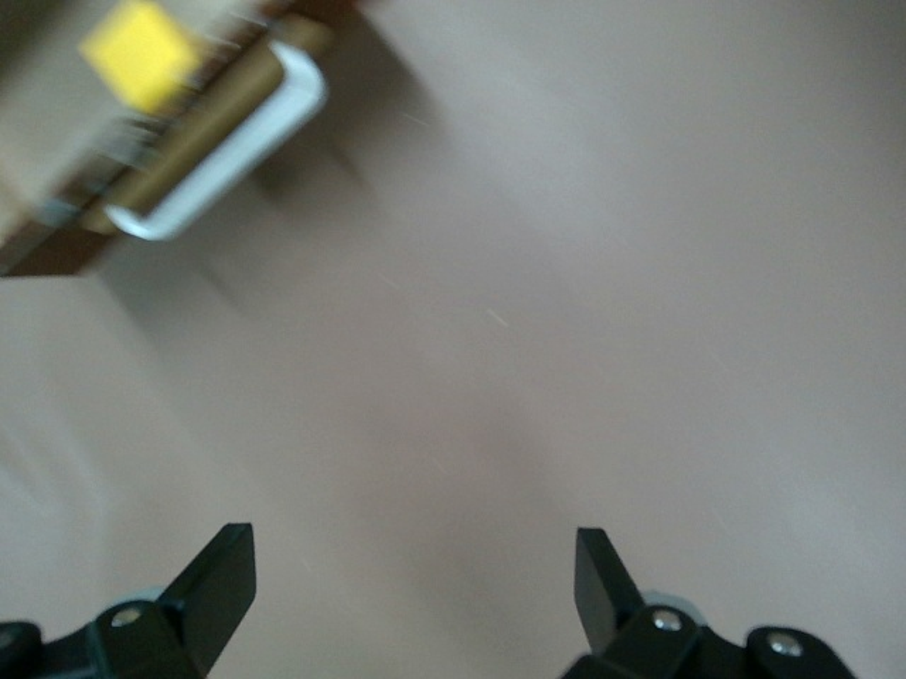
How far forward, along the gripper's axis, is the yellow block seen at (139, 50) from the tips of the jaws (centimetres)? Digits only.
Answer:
20.7
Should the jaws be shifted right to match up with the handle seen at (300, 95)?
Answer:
No
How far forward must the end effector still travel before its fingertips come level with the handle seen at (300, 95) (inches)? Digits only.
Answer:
9.1
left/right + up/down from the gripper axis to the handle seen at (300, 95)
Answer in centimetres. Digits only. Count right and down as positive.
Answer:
-9.2, -20.1
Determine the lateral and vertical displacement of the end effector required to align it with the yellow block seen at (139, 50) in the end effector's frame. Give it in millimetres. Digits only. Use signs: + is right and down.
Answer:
-187, -221
